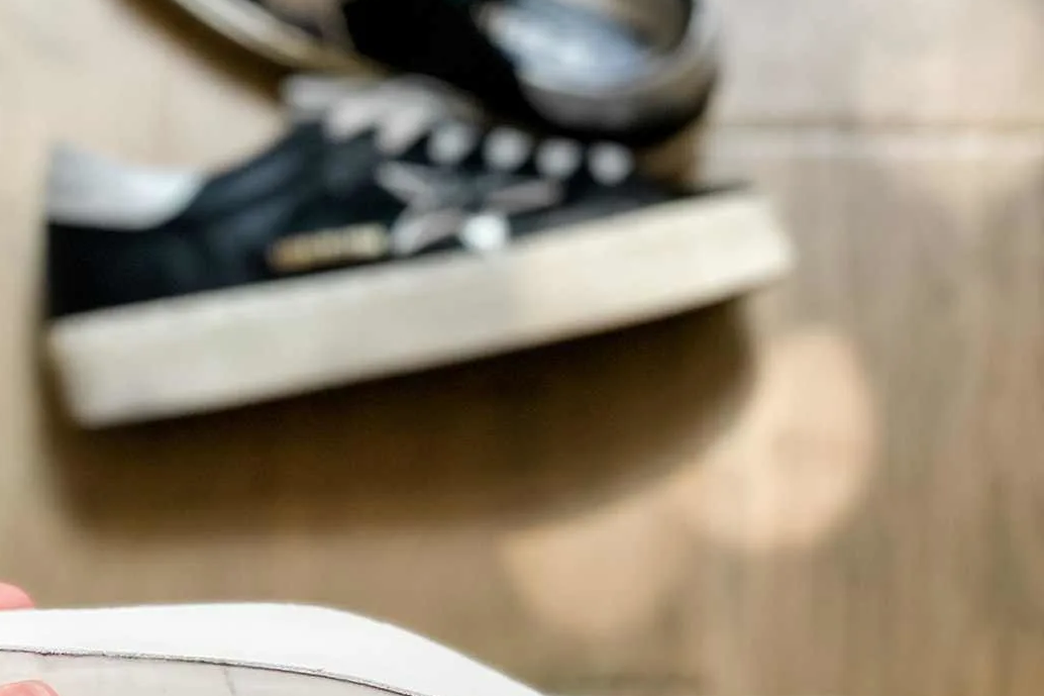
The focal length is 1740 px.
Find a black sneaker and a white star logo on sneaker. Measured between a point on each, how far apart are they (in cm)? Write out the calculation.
Black sneaker: pixel (371, 256), depth ≈ 64.4 cm
White star logo on sneaker: pixel (458, 205), depth ≈ 65.3 cm
Difference in the image plane ≈ 3.8 cm
Depth difference = 65.3 - 64.4 = 0.9 cm
Distance = √(difference in the image plane² + depth difference²) = √(3.8² + 0.9²) = 3.9 cm
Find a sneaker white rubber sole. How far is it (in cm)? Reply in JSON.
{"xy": [411, 313], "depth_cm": 64.1}
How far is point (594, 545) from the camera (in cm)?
67.2
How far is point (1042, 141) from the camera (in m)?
0.69
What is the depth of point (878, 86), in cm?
68.6
